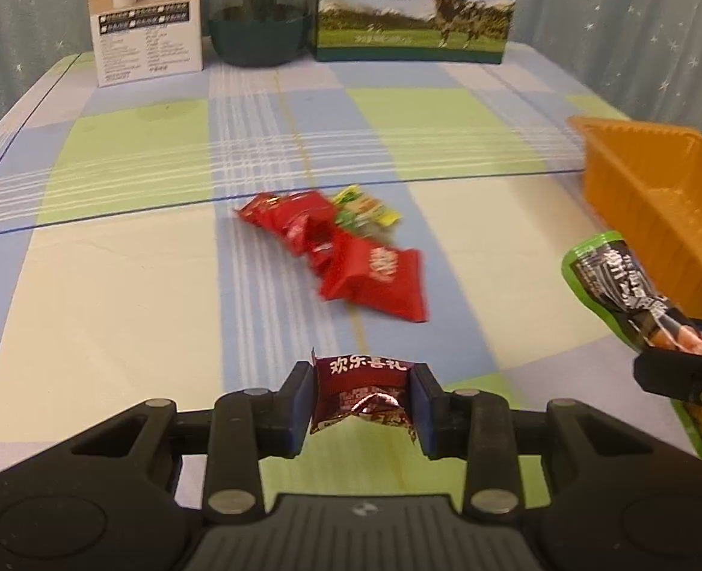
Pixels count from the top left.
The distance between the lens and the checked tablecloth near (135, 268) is 27 cm.
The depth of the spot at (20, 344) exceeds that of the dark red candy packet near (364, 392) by 7 cm.
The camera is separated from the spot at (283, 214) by 27 cm.
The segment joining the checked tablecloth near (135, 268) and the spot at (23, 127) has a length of 30 cm.
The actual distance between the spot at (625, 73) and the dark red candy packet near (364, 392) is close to 119 cm.
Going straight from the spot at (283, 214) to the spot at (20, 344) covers 19 cm.
